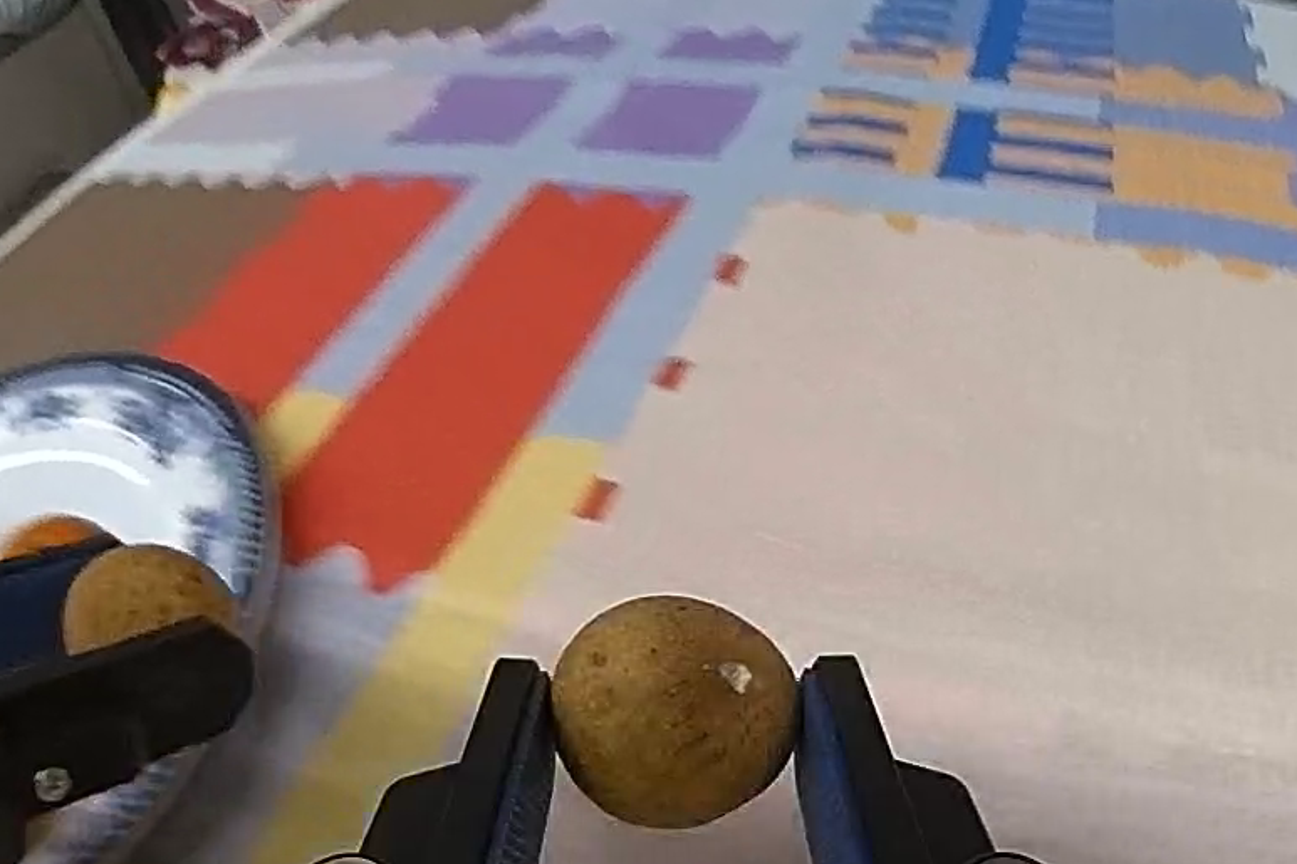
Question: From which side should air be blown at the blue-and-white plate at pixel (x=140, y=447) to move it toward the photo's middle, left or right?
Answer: left

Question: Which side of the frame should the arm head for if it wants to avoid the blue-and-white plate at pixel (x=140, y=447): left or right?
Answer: right

